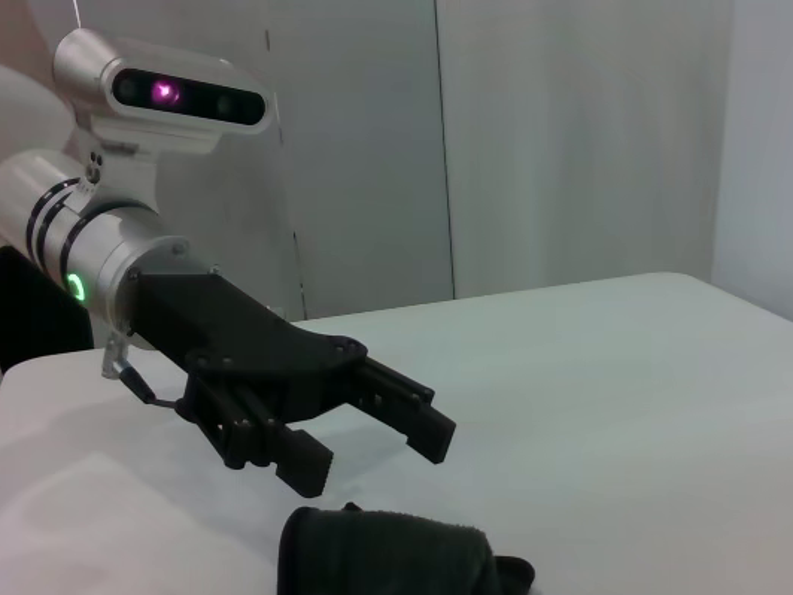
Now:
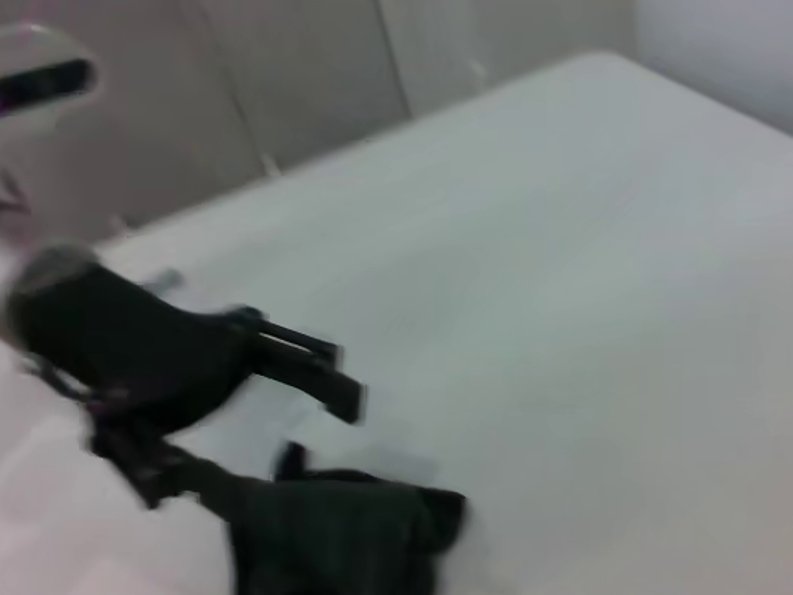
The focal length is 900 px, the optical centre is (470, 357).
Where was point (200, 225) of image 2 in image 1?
hidden
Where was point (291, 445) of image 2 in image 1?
[349, 504]
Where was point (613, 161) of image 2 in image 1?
[690, 346]
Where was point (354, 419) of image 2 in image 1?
[437, 460]
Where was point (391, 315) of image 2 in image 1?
[462, 424]
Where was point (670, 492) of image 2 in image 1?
out of view
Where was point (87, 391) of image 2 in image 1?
[194, 356]
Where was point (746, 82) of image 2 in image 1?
out of view
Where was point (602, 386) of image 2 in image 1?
[681, 510]
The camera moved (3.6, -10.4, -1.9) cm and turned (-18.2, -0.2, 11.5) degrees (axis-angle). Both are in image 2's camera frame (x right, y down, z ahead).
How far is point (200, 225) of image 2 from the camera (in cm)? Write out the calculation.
In image 1: hidden, so can't triangulate
Estimated depth: about 67.9 cm
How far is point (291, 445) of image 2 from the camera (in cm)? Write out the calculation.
In image 1: (349, 504)
Lens distortion: small
With the camera's turn undone = (349, 504) rotated by (18.2, 0.2, -11.5) degrees = (356, 239)
Disparity in y = 239 - 445 = -206 px
Pixels from centre = 239 - 357 = -118 px
Depth = (focal length * move down - pixels from centre * move ahead) / disparity = (900 * (-10.4) - (-118) * (-1.9)) / (-206) = (-9360 - 224.2) / (-206) = -9584.2 / (-206) = 46.5 cm
